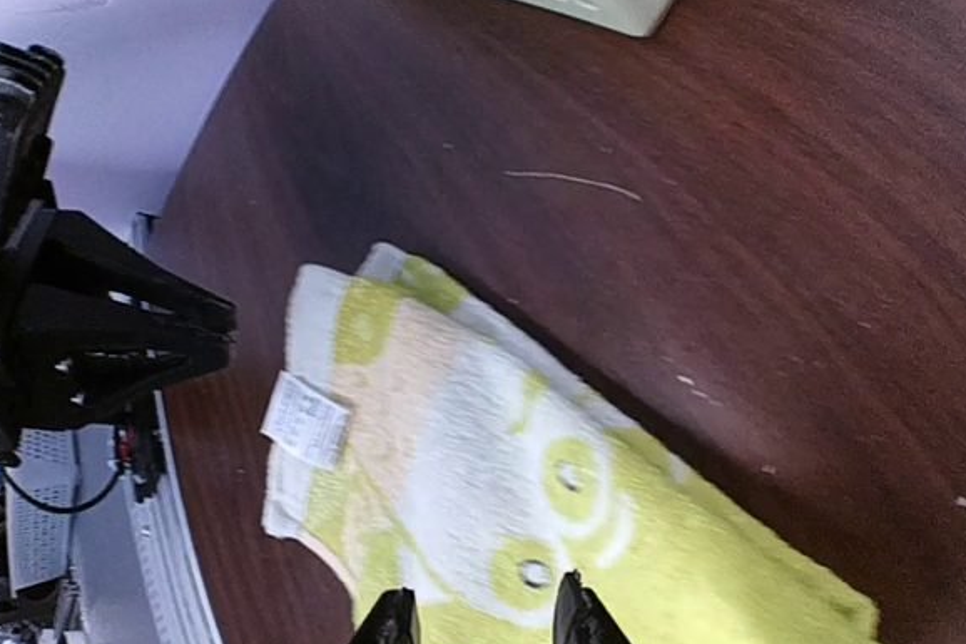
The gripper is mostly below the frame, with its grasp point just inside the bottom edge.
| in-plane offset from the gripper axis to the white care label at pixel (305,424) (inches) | left by 2.8; down by 1.7 |
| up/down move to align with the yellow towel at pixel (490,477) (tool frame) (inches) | down by 1.1 |
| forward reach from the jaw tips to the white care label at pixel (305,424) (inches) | 4.7 |
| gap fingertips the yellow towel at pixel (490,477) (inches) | 3.1 |
